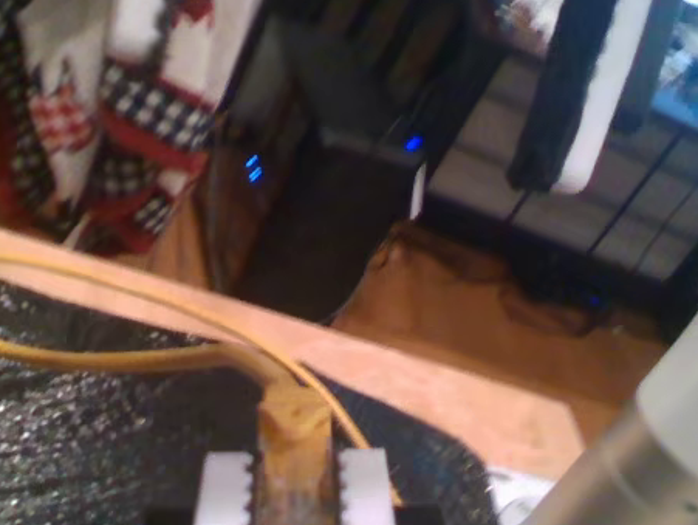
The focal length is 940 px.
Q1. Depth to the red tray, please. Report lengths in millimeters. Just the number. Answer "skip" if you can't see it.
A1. skip

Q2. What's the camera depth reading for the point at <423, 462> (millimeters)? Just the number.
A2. 567

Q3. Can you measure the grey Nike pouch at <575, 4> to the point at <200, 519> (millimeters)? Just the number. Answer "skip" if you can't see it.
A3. skip

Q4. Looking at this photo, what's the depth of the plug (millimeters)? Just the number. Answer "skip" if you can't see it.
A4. 130

